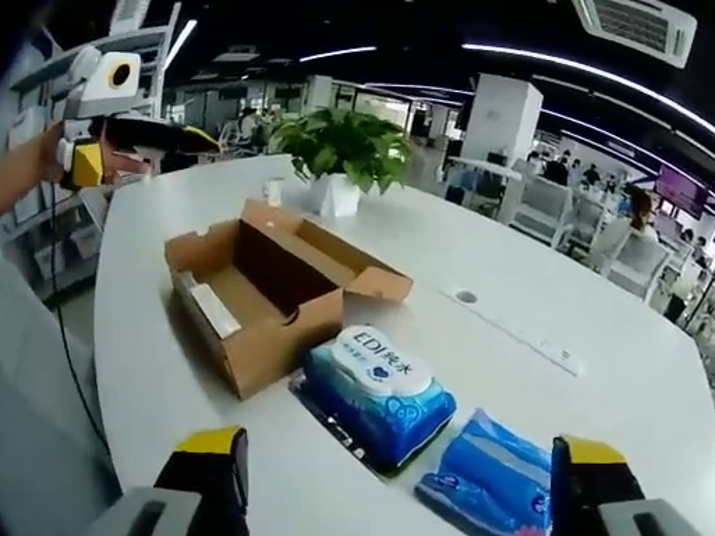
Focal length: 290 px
1. What's the depth to the surface at (545, 481) (centimeters)? A rough figure will do. Digits only.
16
2. From the camera, how far is the surface at (404, 113) (centimeters)? A rough figure will do. Digits only.
597
3. Compared with the surface at (194, 245), is the surface at (363, 436) closer to the camera?
Yes.
4. Camera-to-surface at (344, 365) range (centimeters)? A rough figure will do. Digits only.
27
5. Could you work out the distance between the surface at (318, 302) and the surface at (194, 245) (centimeters)? A rough figure will do. Digits only.
29
6. Judging from the image, how far is the surface at (545, 481) from the surface at (363, 436) (centimeters)? A rough figure will do. Digits only.
18
